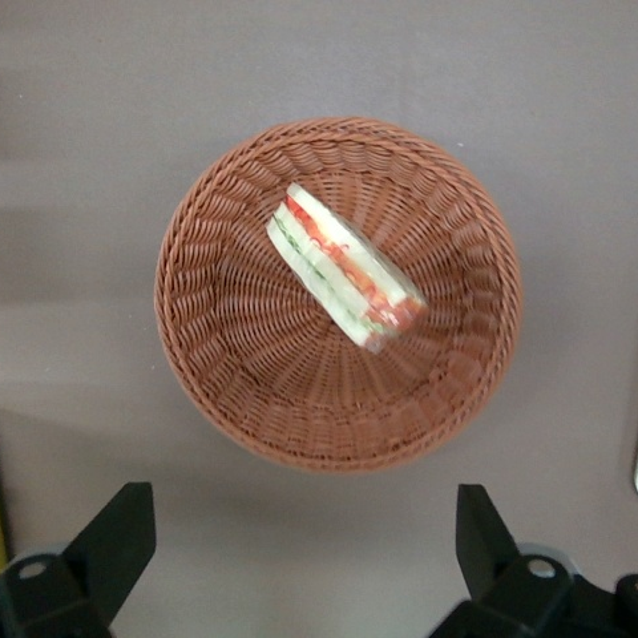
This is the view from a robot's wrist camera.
Q1. With the basket @ [225, 384] as the goal, is the required motion of the sandwich to the left or to the right in the image?
A1. left

Q2. In image coordinates, must the basket @ [225, 384] move up or down to reach the sandwich?
A2. up

Q3. The basket @ [225, 384] narrower than 28 inches?
A3. yes

